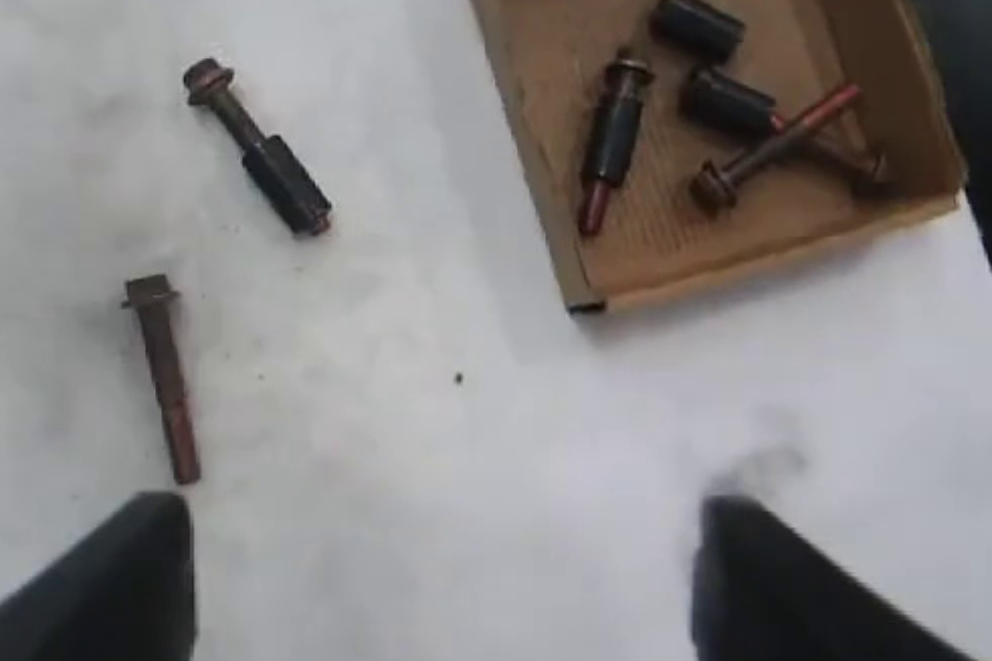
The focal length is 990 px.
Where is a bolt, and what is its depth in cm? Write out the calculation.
Pixel: (150, 294)
Edge pixels: (147, 278), (174, 478)
Size in the image = sqrt((174 - 147)**2 + (478 - 278)**2) = 202 px
Real size ~ 7.2 cm
Depth = focal length * real size / size in the image = 990 * 7.2 / 202 = 35.3 cm
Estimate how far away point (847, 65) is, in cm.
42.4
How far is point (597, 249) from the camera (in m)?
0.397
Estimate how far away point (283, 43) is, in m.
0.380
